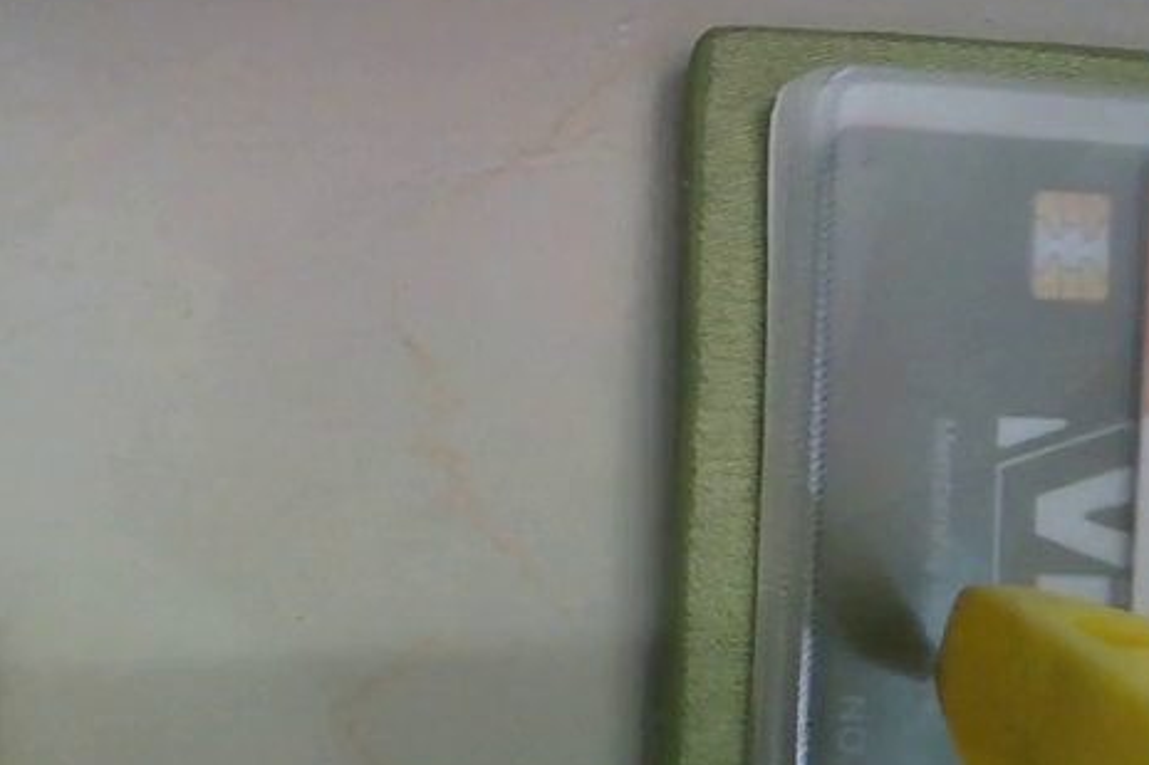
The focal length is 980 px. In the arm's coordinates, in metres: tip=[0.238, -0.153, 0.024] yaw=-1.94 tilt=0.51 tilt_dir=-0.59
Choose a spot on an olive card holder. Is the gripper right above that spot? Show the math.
Olive card holder: pixel (711, 429)
Where the gripper would land: (437, 611)
Offset right in the image ≈ 0.028 m
Offset up in the image ≈ 0.018 m
Image right, in the arm's axes = (cos(yaw), sin(yaw)) = (cos(-1.94), sin(-1.94)) = (-0.361, -0.933)
Image up, in the arm's axes = (-sin(yaw), cos(yaw)) = (0.933, -0.361)
Move = offset right · image right + offset up · image up = 0.028 · (-0.361, -0.933) + 0.018 · (0.933, -0.361) = (0.007, -0.033) m
New position = tip + move = (0.238, -0.153) + (0.007, -0.033) = (0.245, -0.186) m
Length of the move = √(0.007² + (-0.033)²) = 0.034 m
Lined up (within 0.02 m)? 0.034 ≥ 0.02, so no
